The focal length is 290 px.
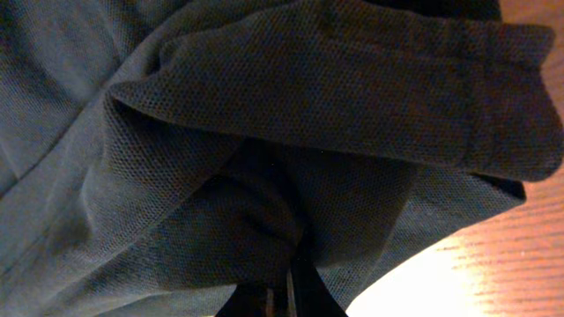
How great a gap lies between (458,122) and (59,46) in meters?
0.142

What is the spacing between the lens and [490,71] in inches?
3.06

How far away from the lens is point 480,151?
3.04 inches

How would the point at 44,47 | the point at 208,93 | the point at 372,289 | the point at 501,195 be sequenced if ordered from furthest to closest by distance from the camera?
1. the point at 372,289
2. the point at 44,47
3. the point at 501,195
4. the point at 208,93

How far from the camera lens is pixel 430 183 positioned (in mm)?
96

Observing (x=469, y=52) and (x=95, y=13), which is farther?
(x=95, y=13)

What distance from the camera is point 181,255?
93 millimetres

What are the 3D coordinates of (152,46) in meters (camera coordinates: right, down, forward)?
(-0.041, -0.036, 0.092)

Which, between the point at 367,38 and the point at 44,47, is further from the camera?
the point at 44,47

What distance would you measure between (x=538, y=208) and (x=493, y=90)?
0.183ft

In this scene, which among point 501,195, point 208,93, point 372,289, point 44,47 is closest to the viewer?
point 208,93

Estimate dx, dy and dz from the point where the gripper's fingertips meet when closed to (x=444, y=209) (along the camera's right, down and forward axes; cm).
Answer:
(5.8, -1.7, 0.5)

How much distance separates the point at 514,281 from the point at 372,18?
120mm

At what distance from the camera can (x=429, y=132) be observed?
0.076 m

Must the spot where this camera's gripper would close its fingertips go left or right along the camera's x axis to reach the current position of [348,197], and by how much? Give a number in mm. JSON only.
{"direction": "right", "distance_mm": 23}

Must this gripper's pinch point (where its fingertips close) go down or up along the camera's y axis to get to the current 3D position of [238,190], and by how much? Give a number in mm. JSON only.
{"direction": "up", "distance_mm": 24}

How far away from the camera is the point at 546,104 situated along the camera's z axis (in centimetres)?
7.9

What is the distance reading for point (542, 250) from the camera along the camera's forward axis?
4.24 inches

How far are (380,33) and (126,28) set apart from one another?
0.086 meters

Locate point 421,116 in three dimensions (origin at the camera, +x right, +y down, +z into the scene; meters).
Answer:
(0.038, -0.011, 0.076)

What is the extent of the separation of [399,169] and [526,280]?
0.079 meters

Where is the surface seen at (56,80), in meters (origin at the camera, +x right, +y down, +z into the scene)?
(-0.091, -0.031, 0.116)

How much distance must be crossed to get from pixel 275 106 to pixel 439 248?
9.5 centimetres

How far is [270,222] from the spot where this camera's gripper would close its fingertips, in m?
0.014

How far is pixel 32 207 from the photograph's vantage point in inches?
5.44

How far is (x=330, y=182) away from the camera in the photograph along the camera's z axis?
0.093m
